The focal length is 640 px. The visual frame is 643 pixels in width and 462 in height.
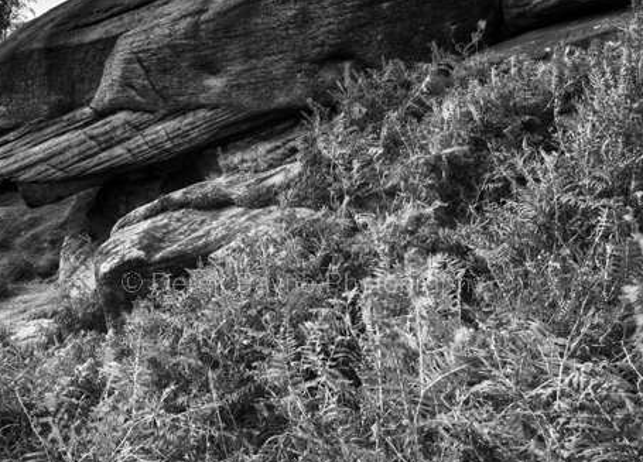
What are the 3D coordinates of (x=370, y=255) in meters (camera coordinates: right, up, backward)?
(0.37, -0.18, -5.15)

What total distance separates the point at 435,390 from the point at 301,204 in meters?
5.01

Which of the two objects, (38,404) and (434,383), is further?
(38,404)

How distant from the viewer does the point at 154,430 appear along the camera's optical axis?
11.0 feet

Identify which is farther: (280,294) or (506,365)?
(280,294)

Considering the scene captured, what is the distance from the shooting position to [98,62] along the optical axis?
40.3ft

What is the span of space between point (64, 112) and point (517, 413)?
12.1 metres

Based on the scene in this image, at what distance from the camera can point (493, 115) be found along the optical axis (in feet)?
21.5

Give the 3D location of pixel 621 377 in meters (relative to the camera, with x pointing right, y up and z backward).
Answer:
(1.10, -0.54, -2.63)

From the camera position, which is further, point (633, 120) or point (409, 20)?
point (409, 20)

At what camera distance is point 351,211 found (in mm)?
6347

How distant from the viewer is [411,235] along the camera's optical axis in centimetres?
519

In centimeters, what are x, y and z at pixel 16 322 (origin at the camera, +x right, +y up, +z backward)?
(-452, -137, -907)

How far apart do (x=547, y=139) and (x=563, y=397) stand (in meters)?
3.99

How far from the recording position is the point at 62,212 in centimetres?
1381

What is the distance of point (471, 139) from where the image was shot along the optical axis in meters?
6.46

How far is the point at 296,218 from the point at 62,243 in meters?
8.32

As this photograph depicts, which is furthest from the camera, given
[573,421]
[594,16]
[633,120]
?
[594,16]

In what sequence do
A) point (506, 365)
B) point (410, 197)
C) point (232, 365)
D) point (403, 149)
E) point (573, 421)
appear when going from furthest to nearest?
point (403, 149)
point (410, 197)
point (232, 365)
point (506, 365)
point (573, 421)

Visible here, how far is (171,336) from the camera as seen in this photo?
4683 mm

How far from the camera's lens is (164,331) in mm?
4928

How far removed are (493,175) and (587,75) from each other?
1.84m

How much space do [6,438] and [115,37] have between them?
10.3 metres
